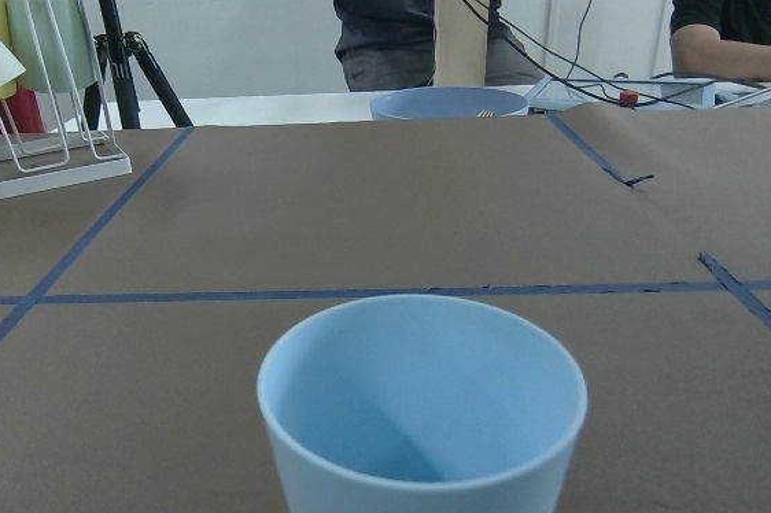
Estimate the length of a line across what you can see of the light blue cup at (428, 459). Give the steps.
Physical span ≈ 6.3 cm
Endpoints: (276, 459), (568, 459)
Apparent span = 568 - 276 = 292 px
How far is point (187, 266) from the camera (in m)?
0.410
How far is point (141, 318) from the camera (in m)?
0.355
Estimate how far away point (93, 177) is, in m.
0.570
